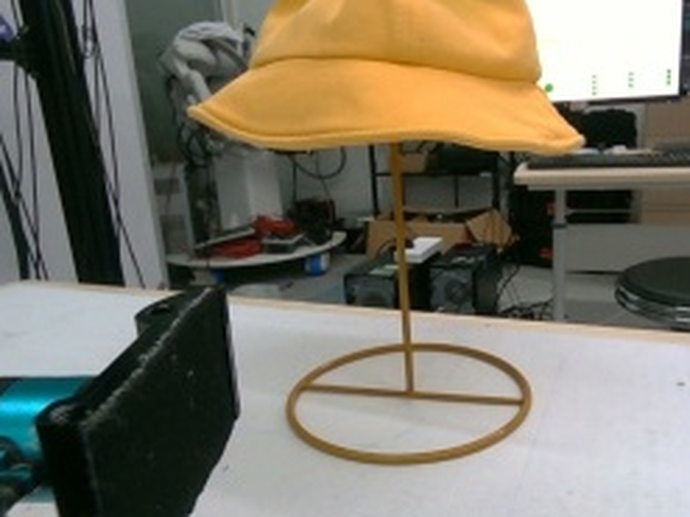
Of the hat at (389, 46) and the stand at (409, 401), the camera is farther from the stand.
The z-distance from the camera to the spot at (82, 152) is 1.49m.
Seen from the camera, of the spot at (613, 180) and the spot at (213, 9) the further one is the spot at (213, 9).
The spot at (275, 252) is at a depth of 3.04m.
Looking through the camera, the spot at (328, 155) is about 3.60m away.
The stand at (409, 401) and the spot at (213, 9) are 3.74m apart.
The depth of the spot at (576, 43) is 1.63m.
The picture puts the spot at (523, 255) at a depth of 2.88m.
